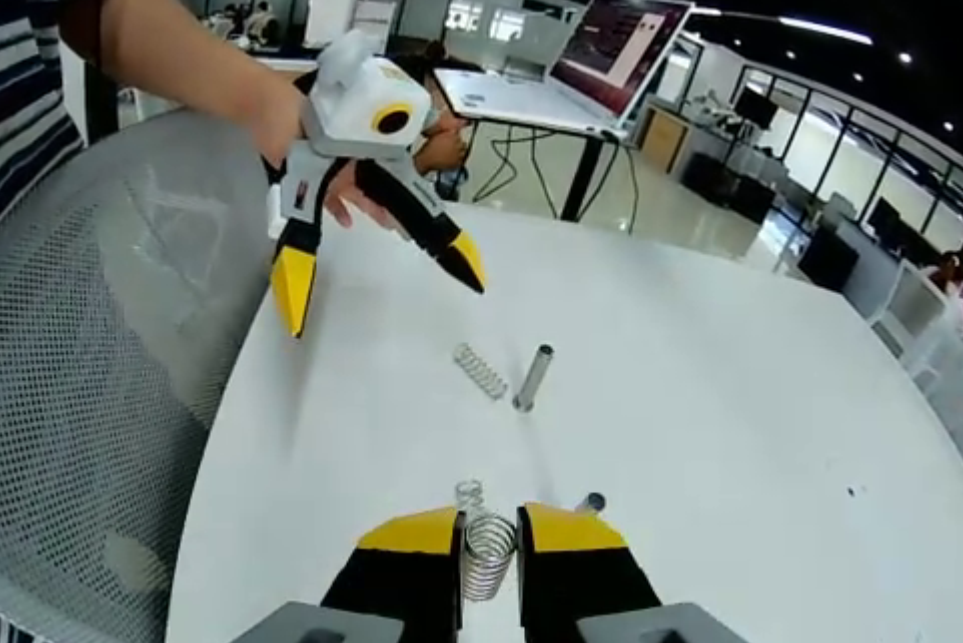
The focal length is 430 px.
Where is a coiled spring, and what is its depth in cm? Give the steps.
Location: (489, 381)
Edges: (456, 348), (503, 395)
Apparent size = √((503 − 456)² + (395 − 348)²) = 66 px
True size ≈ 5.4 cm
Distance from the camera = focal length × true size / apparent size = 430 × 5.4 / 66 = 35.2 cm
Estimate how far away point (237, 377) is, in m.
0.273
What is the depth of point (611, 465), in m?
0.287
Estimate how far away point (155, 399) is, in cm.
22.6
